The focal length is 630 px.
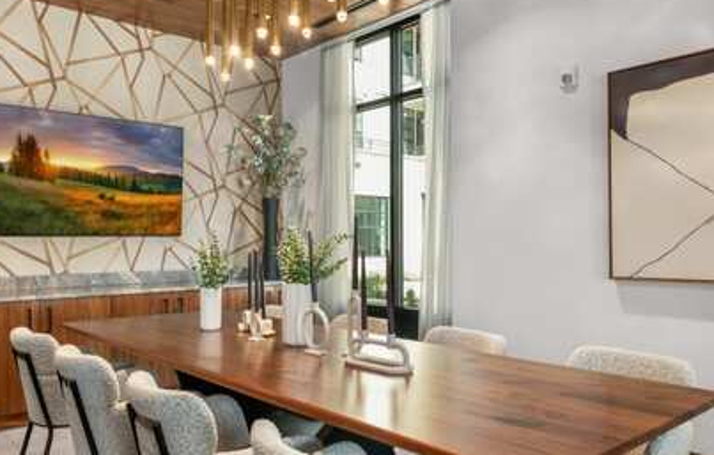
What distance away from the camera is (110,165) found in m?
5.25

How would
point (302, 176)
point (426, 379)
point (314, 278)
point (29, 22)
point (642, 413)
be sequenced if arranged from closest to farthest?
point (642, 413)
point (426, 379)
point (314, 278)
point (29, 22)
point (302, 176)

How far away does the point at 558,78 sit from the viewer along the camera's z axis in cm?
393

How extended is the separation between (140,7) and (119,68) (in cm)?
59

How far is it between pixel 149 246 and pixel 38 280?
3.17 feet

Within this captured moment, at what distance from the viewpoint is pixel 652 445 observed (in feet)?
6.54

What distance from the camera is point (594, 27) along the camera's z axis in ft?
12.3

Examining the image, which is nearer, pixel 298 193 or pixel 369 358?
pixel 369 358

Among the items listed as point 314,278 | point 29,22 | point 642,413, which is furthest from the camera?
point 29,22

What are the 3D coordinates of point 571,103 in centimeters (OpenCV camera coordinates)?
(132, -77, 387)

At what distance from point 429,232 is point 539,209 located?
1.08 metres

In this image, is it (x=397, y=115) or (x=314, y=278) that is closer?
(x=314, y=278)

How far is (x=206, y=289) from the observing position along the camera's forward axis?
10.4 ft

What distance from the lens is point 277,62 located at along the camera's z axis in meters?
6.64

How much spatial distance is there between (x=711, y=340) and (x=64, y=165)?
465 cm

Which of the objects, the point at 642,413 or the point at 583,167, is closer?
the point at 642,413

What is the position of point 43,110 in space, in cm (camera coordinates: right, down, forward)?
(-245, -91, 489)

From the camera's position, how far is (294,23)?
275 centimetres

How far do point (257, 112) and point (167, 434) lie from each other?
4961mm

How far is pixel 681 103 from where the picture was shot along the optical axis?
3.33 meters

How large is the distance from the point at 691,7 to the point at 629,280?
4.95 ft

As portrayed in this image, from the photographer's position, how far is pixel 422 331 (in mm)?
4901

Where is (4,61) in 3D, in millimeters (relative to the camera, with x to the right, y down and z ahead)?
(-2698, -1273, 4794)
